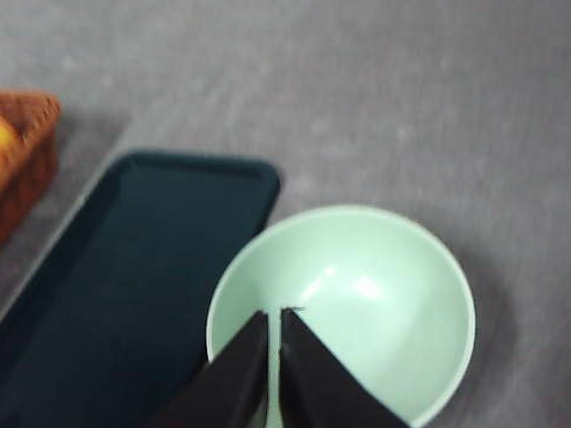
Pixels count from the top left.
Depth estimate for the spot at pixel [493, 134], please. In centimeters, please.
Around 39.8 centimeters.
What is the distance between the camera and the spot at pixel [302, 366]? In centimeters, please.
9.6 centimeters, roughly.
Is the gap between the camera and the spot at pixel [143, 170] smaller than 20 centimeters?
No.
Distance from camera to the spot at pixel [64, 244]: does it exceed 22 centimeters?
Yes.
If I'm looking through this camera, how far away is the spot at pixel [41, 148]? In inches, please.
Looks like 18.1 inches.
